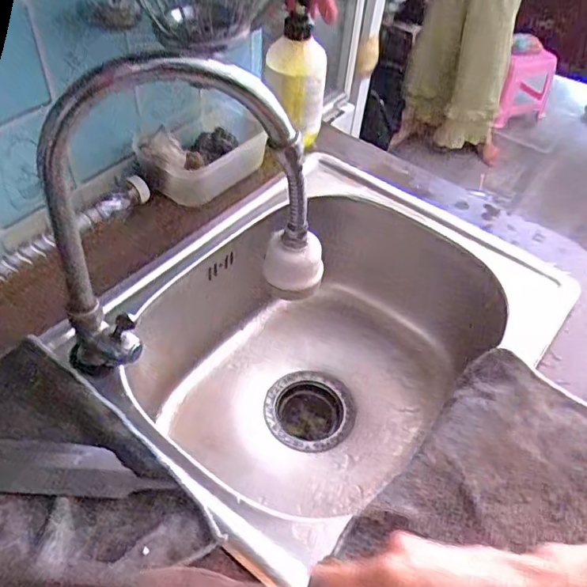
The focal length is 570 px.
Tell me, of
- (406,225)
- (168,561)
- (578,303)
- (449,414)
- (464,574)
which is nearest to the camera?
(464,574)

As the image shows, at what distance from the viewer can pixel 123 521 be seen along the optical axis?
1.359ft

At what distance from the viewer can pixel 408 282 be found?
73.6 cm

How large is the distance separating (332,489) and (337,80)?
1.317 m

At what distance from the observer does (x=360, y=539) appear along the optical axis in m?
0.422

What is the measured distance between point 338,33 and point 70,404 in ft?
4.497

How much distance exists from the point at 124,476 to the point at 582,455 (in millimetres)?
383

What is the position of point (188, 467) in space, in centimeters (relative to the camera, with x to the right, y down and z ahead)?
(-8.4, 13.9, 45.3)

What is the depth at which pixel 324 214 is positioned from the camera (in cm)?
74.9

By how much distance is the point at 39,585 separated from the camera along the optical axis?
1.251 ft

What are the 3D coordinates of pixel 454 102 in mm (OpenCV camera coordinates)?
(566, -671, 1990)

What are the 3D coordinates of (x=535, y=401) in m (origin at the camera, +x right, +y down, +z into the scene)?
(0.221, 0.099, 0.517)

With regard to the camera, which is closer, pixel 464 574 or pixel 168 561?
pixel 464 574

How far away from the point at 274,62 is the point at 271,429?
1.466 feet

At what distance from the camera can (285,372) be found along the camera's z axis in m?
0.748

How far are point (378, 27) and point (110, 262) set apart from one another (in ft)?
4.696

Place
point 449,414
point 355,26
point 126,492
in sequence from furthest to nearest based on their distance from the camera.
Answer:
point 355,26
point 449,414
point 126,492

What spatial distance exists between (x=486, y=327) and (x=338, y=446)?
228 millimetres

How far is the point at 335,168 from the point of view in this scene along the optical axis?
740 mm

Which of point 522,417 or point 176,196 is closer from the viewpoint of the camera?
point 522,417

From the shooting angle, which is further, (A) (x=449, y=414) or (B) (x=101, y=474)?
(A) (x=449, y=414)

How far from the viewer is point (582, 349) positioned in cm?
56.9

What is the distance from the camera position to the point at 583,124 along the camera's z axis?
2.164 meters
